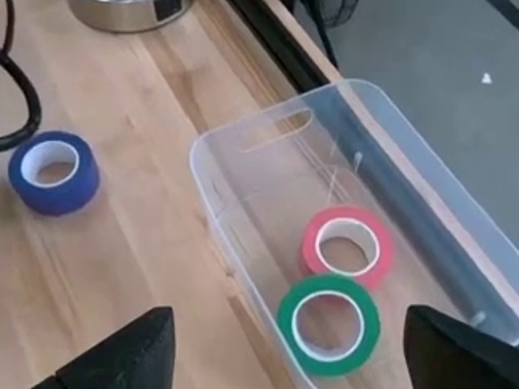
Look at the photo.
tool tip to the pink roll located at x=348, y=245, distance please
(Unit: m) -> 0.261 m
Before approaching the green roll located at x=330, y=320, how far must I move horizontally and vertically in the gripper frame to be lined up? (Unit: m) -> right 0.041 m, down 0.110 m
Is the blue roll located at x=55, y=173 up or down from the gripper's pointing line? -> down
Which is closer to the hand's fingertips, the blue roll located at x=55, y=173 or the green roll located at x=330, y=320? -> the green roll
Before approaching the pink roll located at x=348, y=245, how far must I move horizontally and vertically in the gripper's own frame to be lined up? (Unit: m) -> right 0.059 m, down 0.077 m
